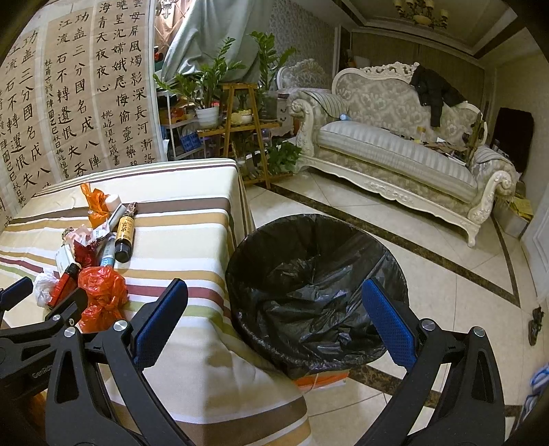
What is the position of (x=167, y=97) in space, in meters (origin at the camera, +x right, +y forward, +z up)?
(-0.676, 1.027, 0.773)

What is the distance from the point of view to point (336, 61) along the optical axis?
139.40 inches

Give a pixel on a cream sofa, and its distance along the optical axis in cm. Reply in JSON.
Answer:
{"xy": [395, 148], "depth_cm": 118.1}

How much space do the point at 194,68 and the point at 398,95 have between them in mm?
1672

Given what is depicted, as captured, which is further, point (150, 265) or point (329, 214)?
point (329, 214)

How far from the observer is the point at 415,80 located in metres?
1.266

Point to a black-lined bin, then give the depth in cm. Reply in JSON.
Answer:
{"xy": [316, 288], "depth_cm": 36.6}

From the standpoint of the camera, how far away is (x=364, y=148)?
128.8cm

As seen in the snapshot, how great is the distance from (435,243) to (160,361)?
4.979 feet

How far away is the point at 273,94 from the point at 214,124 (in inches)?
16.74

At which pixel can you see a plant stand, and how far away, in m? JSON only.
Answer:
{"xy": [244, 127], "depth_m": 1.204}

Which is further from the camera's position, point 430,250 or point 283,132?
point 283,132

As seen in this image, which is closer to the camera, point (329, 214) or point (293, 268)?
point (293, 268)

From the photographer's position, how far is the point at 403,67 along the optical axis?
4.464 feet

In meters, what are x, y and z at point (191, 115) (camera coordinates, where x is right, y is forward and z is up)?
(-0.597, 1.277, 0.753)

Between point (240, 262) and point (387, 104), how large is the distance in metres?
1.954

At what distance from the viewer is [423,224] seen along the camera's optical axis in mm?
1255

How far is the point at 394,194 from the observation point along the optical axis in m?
1.341

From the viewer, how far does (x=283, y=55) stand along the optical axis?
1161 millimetres

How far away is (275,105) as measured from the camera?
1.243 meters
